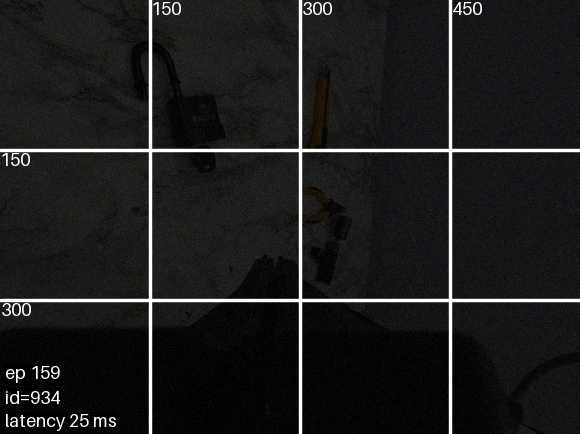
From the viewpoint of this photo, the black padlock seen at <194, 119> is 35.5 centimetres away.
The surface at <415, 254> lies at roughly 79.3 centimetres from the camera.
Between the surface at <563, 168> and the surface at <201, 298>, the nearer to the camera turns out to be the surface at <201, 298>.
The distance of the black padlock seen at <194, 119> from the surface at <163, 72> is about 5.6 centimetres.
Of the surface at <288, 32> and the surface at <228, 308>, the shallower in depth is the surface at <228, 308>.
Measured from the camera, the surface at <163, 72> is 35.1 centimetres away.
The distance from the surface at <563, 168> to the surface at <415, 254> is 31.8 centimetres.
